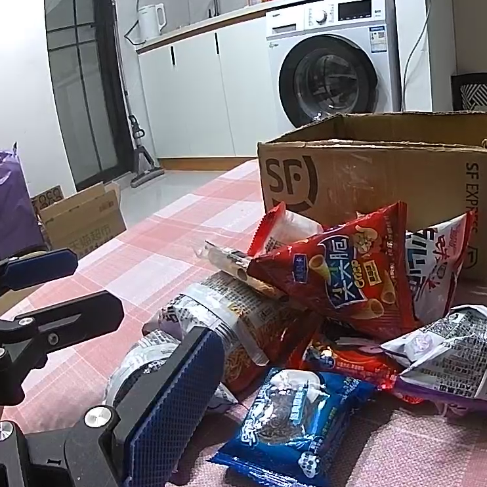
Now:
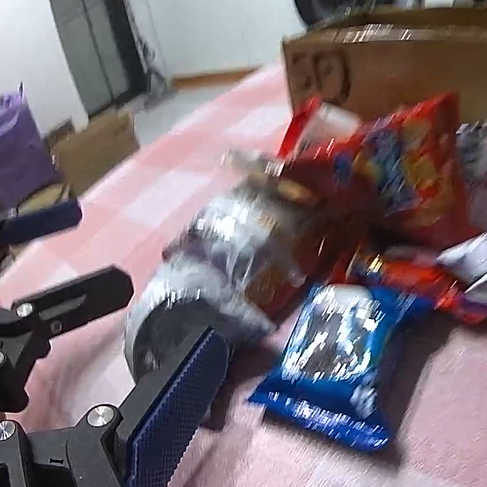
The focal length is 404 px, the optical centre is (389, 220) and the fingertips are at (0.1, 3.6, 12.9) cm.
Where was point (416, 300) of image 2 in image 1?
[360, 384]
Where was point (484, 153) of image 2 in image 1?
[430, 255]
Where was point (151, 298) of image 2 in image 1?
[131, 364]
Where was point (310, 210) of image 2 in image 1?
[275, 302]
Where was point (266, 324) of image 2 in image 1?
[230, 398]
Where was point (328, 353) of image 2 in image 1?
[281, 423]
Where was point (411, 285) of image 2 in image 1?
[358, 371]
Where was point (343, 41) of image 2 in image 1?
[311, 149]
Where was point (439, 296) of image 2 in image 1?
[382, 380]
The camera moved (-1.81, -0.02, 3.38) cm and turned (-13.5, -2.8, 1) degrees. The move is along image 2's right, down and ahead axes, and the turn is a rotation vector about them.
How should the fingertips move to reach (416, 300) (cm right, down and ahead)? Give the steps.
Match in image 1: (360, 384)
Lens distortion: too large to triangulate
Estimated depth ≈ 21.4 cm
Right of the camera = (x − centre x) × depth ÷ focal length = (416 − 389) × 21.4 ÷ 404 = 1.4 cm
Down from the camera = (y − centre y) × depth ÷ focal length = (300 − 220) × 21.4 ÷ 404 = 4.2 cm
Offset = (right, down, depth) − fingertips = (1.4, 4.2, 21.4) − (0.1, 3.6, 12.9) = (1.3, 0.6, 8.5) cm
Is that point where the fingertips would close? no
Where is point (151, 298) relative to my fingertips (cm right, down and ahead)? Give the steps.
Match in image 1: (131, 364)
Lens distortion: too large to triangulate
Estimated depth ≈ 18.4 cm
Right of the camera ≈ -12.6 cm
Down from the camera ≈ 4.1 cm
Offset = (right, down, depth) − fingertips = (-12.6, 4.1, 18.4) − (0.1, 3.6, 12.9) = (-12.7, 0.5, 5.5) cm
Is that point where the fingertips would close? no
